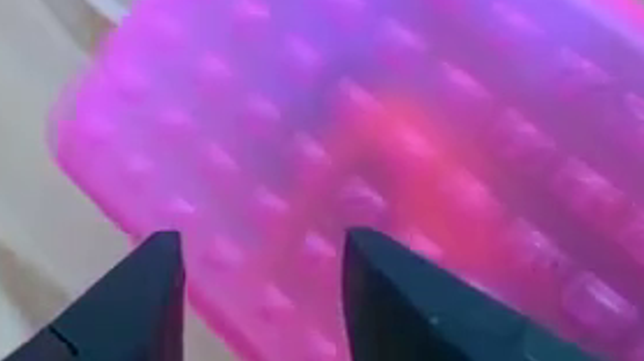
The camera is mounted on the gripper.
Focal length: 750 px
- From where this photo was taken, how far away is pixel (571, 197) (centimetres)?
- 15.7cm
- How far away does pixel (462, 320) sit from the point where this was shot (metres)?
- 0.080m
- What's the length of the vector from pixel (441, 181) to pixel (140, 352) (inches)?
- 4.2in
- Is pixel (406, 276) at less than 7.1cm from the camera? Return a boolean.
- false
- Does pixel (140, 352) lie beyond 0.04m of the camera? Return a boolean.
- true
